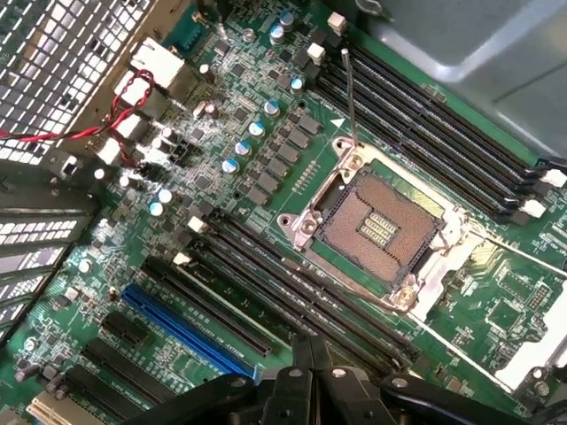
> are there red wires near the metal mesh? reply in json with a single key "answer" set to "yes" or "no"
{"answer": "yes"}
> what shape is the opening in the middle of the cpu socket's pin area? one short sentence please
it's rectangular.
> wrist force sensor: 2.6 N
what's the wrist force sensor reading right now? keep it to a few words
2.6 N
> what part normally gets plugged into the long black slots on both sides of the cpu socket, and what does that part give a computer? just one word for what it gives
memory
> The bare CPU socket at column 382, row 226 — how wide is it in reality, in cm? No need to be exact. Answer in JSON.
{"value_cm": 6}
